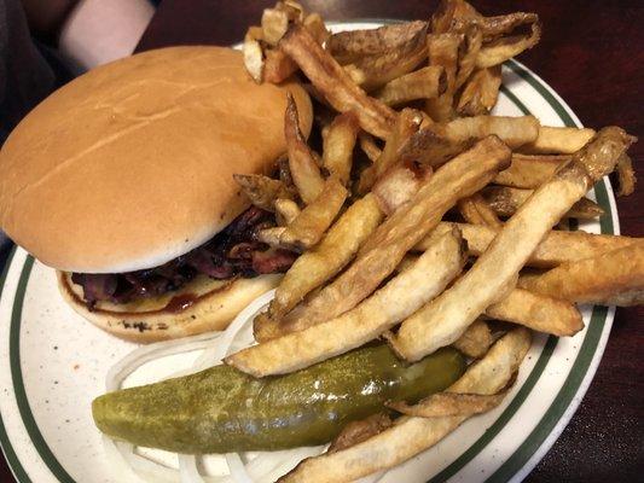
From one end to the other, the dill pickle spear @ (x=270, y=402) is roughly 4.3 in.
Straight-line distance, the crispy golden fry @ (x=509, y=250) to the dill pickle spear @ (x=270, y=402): 3.2 in.
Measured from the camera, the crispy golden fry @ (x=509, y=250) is 10.4 in away.
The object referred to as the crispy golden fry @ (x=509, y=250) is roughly 3.4 in long.
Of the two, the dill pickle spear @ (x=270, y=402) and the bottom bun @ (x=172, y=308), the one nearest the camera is the dill pickle spear.
